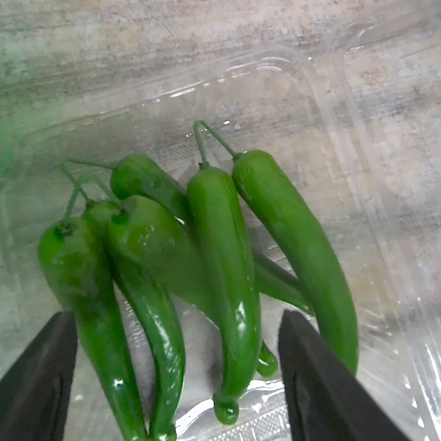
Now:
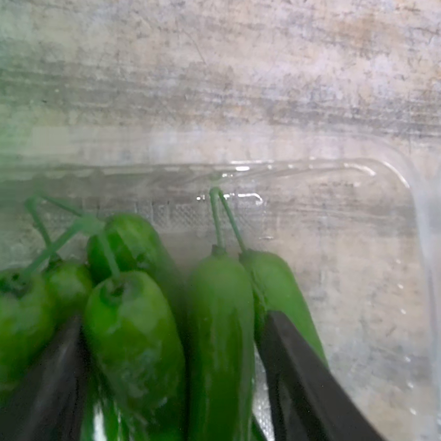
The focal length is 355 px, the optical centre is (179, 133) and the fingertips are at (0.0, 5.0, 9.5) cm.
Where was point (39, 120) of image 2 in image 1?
[63, 104]
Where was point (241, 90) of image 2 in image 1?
[205, 47]
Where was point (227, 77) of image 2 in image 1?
[192, 41]
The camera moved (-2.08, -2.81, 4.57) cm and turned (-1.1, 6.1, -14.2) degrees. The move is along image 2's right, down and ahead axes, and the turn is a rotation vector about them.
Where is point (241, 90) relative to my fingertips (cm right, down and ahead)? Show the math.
In image 1: (205, 47)
Lens distortion: small
Corrected for the turn = (205, 47) rotated by (1.1, -6.1, 14.2) degrees = (189, 45)
Shift in x = 189 - 241 = -52 px
Pixels from centre = 189 - 179 = 10 px
Depth = (focal length * move right - pixels from centre * move ahead) / shift = (355 * (-2.08) - 10 * 4.57) / (-52) = (-738.4 - 45.7) / (-52) = -784.1 / (-52) = 15.1 cm
Right of the camera = (x - centre x) * depth / focal length = (241 - 179) * 15.1 / 355 = 2.6 cm
Down from the camera = (y - centre y) * depth / focal length = (90 - 133) * 15.1 / 355 = -1.8 cm
From the fingertips = (right, down, depth) - fingertips = (2.6, -1.8, 15.1) - (0.0, 5.0, 9.5) = (2.6, -6.8, 5.6) cm
Would closing now pinch that exact spot? no
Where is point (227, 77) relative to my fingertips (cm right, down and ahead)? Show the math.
In image 1: (192, 41)
Lens distortion: small
Corrected for the turn = (192, 41) rotated by (1.1, -6.1, 14.2) degrees = (178, 35)
Shift in x = 178 - 227 = -49 px
Pixels from centre = 178 - 179 = -1 px
Depth = (focal length * move right - pixels from centre * move ahead) / shift = (355 * (-2.08) - (-1) * 4.57) / (-49) = (-738.4 - (-4.57)) / (-49) = -733.83 / (-49) = 15.0 cm
Right of the camera ~ 2.0 cm
Down from the camera ~ -2.2 cm
From the fingertips = (right, down, depth) - fingertips = (2.0, -2.2, 15.0) - (0.0, 5.0, 9.5) = (2.0, -7.2, 5.5) cm
Would closing now pinch that exact spot? no
